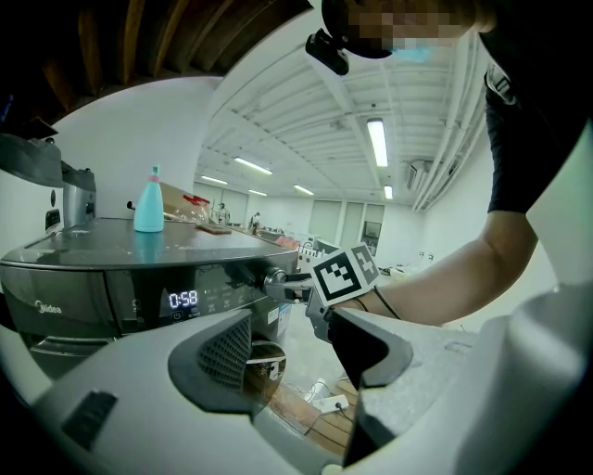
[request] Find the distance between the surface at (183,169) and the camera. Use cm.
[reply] 132.9 centimetres
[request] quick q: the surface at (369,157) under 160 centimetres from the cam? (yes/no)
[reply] no
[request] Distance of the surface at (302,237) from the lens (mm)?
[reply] 5374 millimetres
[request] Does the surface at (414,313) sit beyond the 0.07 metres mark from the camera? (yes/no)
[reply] yes
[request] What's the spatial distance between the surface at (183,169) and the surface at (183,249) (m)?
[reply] 1.829 metres
